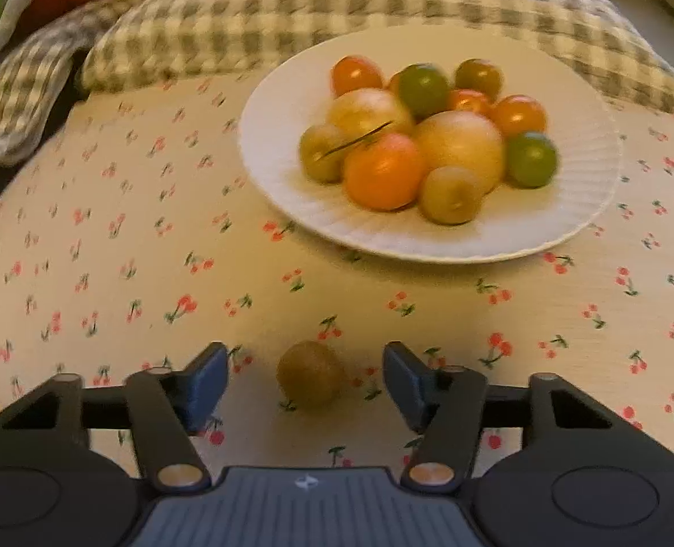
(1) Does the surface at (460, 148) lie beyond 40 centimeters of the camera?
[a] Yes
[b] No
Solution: b
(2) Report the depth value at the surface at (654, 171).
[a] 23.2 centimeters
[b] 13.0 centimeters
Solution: a
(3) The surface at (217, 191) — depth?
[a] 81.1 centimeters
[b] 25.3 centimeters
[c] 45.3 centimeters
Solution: b
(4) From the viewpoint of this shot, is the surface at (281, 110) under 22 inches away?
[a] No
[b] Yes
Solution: b
